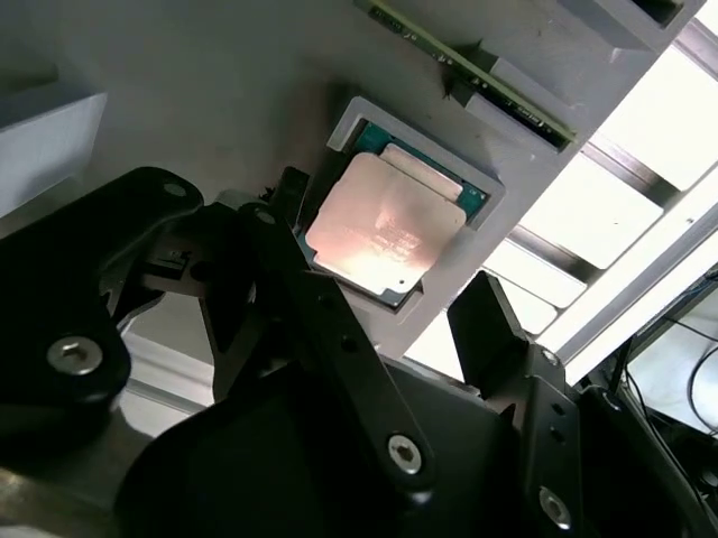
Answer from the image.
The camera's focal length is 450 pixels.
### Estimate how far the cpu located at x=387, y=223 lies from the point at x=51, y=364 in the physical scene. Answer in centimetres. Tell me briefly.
10.4 cm

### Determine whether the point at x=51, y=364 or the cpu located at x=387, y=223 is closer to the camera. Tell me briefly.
Looks like the point at x=51, y=364.

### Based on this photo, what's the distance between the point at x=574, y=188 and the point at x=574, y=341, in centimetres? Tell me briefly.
Close to 7.6 cm.

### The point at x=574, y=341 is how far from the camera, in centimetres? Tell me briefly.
Estimated at 20.1 cm.

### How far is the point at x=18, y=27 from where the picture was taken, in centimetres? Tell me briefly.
It's about 13.0 cm away.

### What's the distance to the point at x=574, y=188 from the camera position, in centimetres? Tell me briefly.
16.2 cm.

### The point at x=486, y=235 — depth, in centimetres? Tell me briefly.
16.3 cm or so.

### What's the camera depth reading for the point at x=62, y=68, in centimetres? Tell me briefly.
It's roughly 13.6 cm from the lens.

